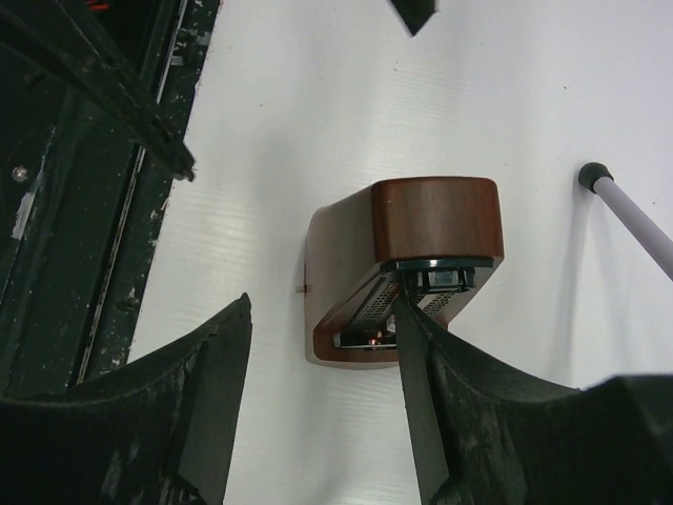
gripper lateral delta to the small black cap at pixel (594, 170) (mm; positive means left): -207
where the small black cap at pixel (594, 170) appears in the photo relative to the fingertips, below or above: above
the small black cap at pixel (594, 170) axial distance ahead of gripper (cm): 17.3
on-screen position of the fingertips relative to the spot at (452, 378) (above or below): above
